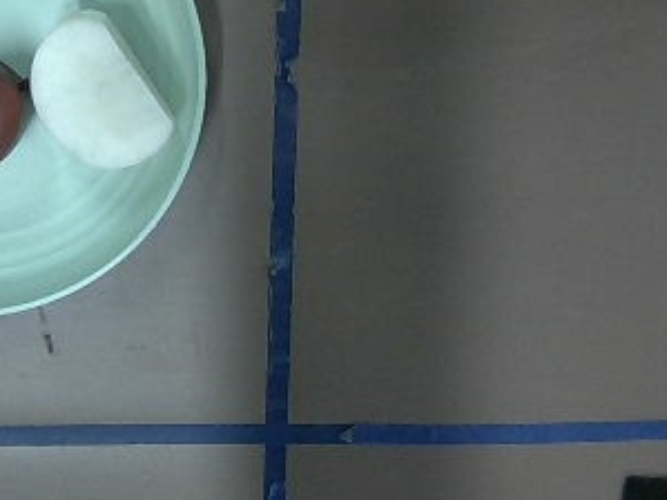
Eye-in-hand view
* **depth reading for the spot at (311, 329):** 475 millimeters
* **the spot at (607, 170) depth from viewpoint:** 470 millimeters
* **viewer distance to the spot at (413, 204):** 463 millimeters
